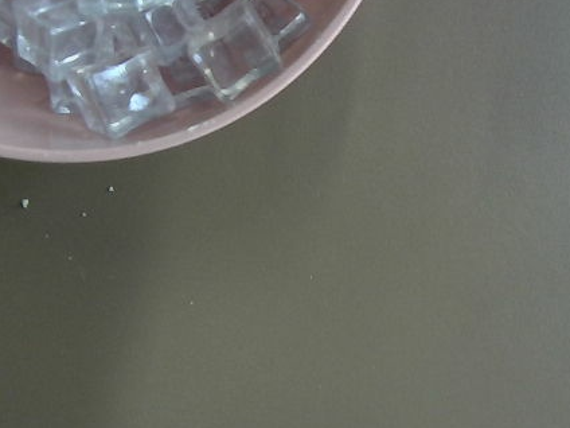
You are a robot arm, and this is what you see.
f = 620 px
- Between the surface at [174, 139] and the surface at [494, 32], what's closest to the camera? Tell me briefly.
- Looks like the surface at [174, 139].
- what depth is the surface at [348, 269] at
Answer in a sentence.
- The surface at [348, 269] sits about 11.2 inches away.
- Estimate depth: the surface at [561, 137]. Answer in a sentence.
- It's about 10.8 inches away.
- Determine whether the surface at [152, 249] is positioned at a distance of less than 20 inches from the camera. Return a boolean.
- true
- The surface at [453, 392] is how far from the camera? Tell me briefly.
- Close to 11.5 inches.
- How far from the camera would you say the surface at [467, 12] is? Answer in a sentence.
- The surface at [467, 12] sits about 10.5 inches away.
